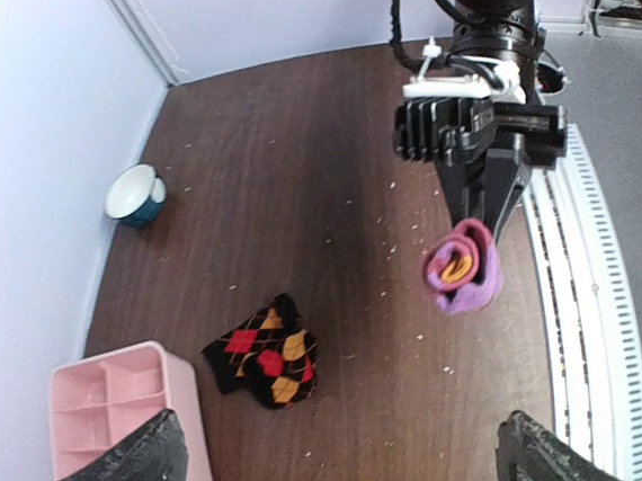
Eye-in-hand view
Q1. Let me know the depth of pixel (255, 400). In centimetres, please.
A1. 44.8 cm

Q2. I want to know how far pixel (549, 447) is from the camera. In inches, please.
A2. 2.6 in

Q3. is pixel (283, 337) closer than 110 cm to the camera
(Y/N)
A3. Y

